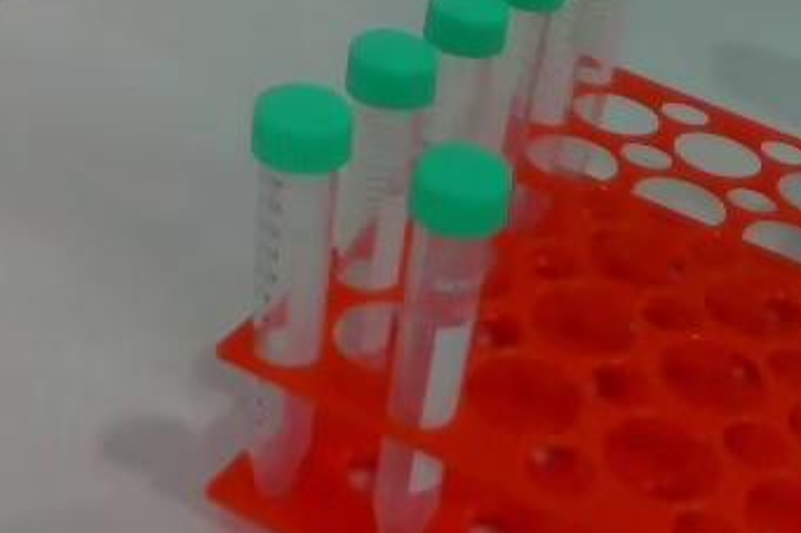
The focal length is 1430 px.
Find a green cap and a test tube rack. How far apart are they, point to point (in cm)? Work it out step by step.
Green cap: at (304, 123), depth ~ 29.8 cm
Test tube rack: at (705, 447), depth ~ 34.6 cm
Gap across the image ~ 11.4 cm
Depth gap = 34.6 - 29.8 = 4.8 cm
Total distance = sqrt(gap across the image**2 + depth gap**2) = sqrt(11.4**2 + 4.8**2) = 12.4 cm
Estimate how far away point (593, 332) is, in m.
0.385
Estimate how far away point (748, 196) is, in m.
0.468
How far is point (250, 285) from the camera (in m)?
0.433
